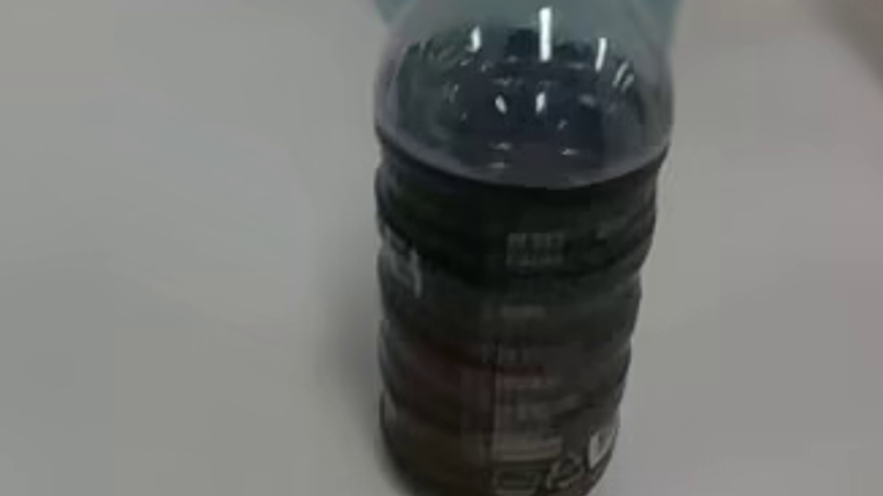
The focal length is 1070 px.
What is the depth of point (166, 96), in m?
0.454
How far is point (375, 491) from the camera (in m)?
0.303
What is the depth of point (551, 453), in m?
0.282
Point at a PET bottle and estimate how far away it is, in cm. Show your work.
Pixel: (518, 245)
Edge pixels: (377, 161), (664, 161)
Size in pixels = 664 − 377 = 287 px
Physical size ≈ 6.5 cm
Distance from the camera = focal length × physical size / size in pixels = 1070 × 6.5 / 287 = 24.2 cm
